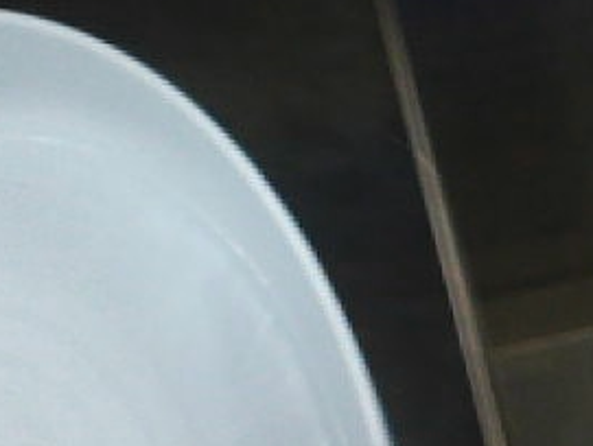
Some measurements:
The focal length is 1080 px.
Q1. In this photo, does the point at (x=349, y=307) lie less than 500 millimeters from the point the shot was taken from?
A1. Yes

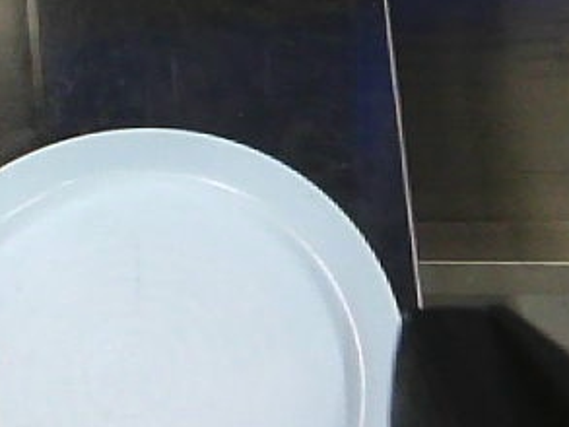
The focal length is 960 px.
Q2. In this photo, does the point at (x=509, y=239) lie less than 1000 millimeters from the point the shot was taken from?
A2. Yes

